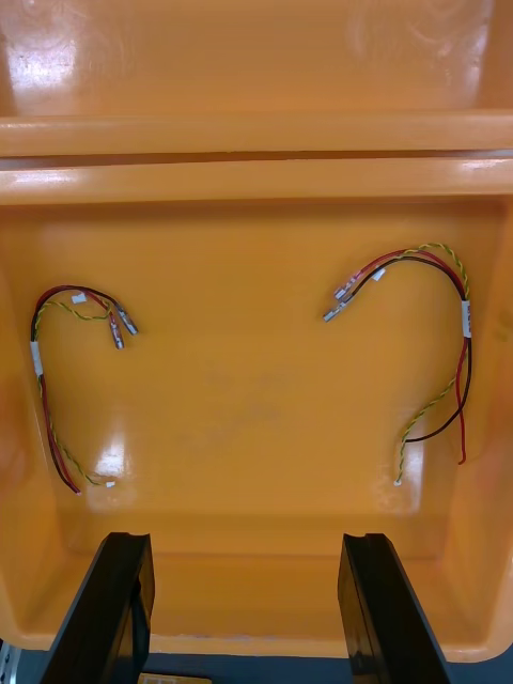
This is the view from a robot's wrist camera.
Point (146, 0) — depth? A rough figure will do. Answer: approx. 21 centimetres
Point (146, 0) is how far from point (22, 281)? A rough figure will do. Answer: approx. 17 centimetres
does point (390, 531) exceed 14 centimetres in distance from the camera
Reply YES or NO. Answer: YES
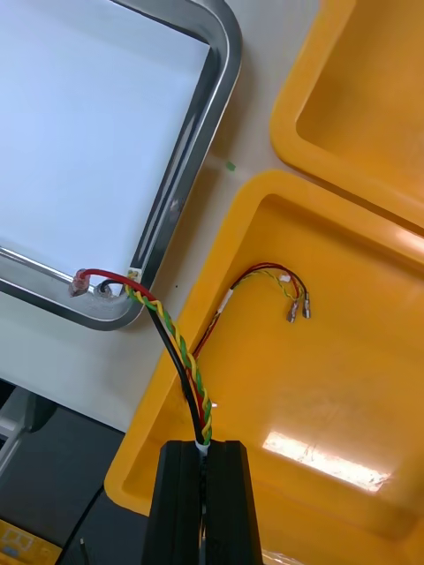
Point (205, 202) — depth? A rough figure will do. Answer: approx. 29 centimetres
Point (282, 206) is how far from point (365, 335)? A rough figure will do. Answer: approx. 14 centimetres
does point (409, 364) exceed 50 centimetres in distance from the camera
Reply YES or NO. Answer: NO
